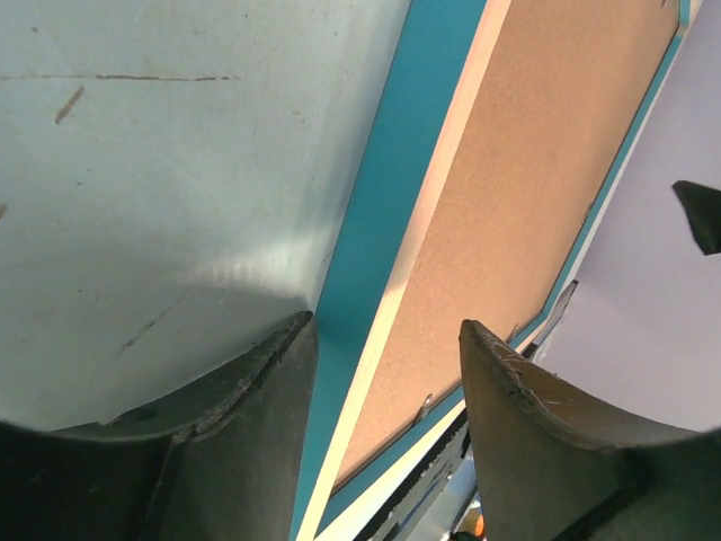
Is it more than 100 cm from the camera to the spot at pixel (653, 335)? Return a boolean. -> False
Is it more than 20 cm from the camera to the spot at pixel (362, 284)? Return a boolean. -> False
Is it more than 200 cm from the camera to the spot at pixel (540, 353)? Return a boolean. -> False
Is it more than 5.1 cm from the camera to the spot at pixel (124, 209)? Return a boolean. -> True
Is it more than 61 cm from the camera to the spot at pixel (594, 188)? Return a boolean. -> False
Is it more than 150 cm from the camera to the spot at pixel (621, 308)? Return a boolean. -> False
